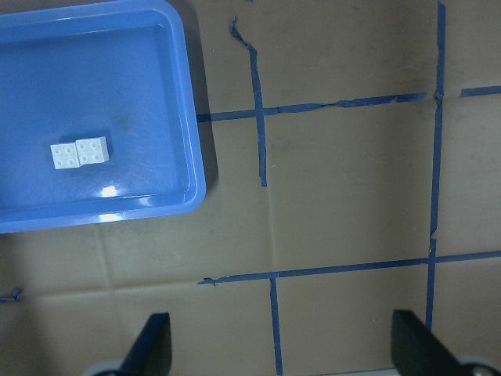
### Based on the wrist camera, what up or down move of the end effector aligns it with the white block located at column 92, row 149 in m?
up: 0.077 metres

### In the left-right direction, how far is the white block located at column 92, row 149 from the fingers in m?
left: 0.220 metres

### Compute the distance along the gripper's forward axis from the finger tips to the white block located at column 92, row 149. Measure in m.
0.315 metres

